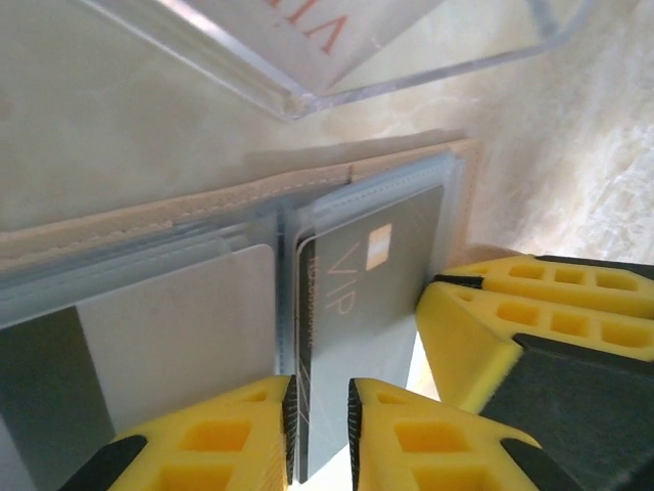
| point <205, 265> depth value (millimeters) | 77 |
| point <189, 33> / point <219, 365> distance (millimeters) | 63 |
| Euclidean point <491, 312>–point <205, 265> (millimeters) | 76 |
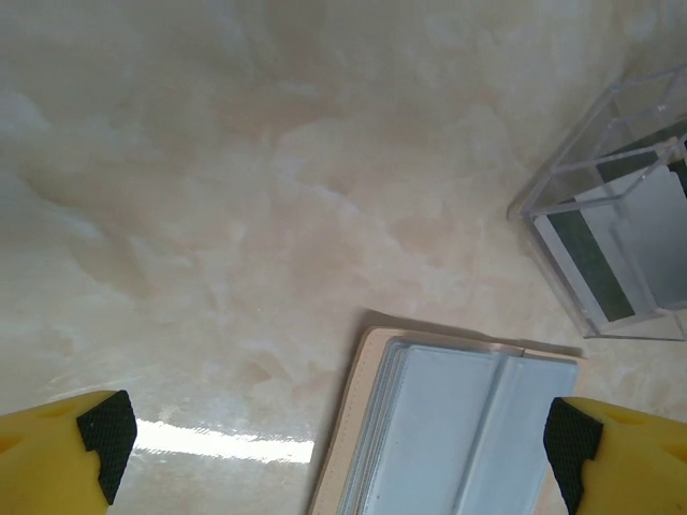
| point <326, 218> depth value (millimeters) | 165 |
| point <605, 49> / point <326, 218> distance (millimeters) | 174 |
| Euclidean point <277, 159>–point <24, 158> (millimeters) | 77 |
